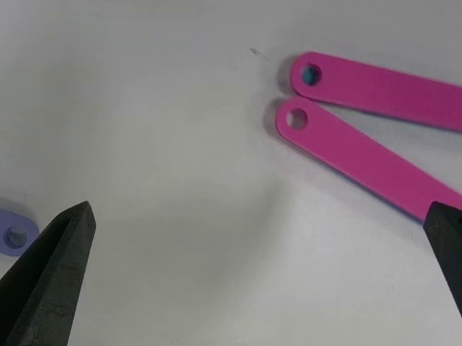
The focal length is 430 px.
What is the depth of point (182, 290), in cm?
20.8
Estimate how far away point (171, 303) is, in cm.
20.9
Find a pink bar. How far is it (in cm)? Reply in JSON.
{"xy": [361, 86], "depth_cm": 19.1}
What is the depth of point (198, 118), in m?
0.197
